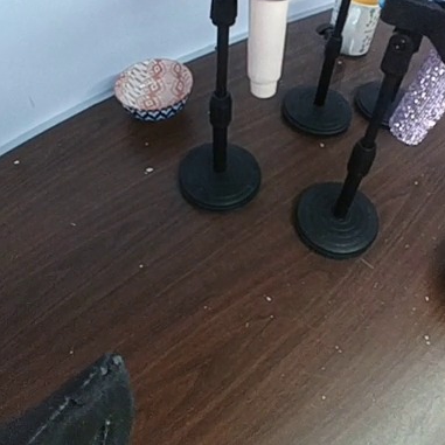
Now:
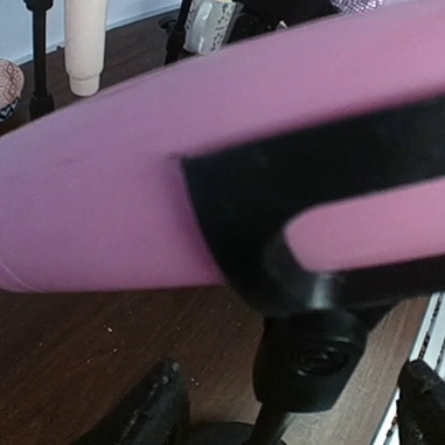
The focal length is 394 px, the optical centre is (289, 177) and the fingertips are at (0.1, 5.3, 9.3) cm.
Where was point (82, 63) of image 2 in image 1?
[263, 71]
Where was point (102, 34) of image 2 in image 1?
[281, 48]
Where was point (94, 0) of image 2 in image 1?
[275, 20]
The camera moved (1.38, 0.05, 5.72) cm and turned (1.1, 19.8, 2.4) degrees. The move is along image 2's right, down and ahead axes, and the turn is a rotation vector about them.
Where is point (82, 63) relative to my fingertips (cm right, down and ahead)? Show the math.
Match in image 1: (263, 71)
Lens distortion: too large to triangulate
Estimated depth ≈ 25.9 cm
Right of the camera ≈ -15.5 cm
Down from the camera ≈ -8.5 cm
Offset = (right, down, depth) − fingertips = (-15.5, -8.5, 25.9) − (0.1, 5.3, 9.3) = (-15.6, -13.8, 16.6) cm
If I closed now, would that point be between the fingertips? no
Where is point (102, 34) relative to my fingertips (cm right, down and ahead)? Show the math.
Match in image 1: (281, 48)
Lens distortion: too large to triangulate
Estimated depth ≈ 25.4 cm
Right of the camera ≈ -13.8 cm
Down from the camera ≈ -10.5 cm
Offset = (right, down, depth) − fingertips = (-13.8, -10.5, 25.4) − (0.1, 5.3, 9.3) = (-13.9, -15.8, 16.1) cm
If I closed now, would that point be between the fingertips? no
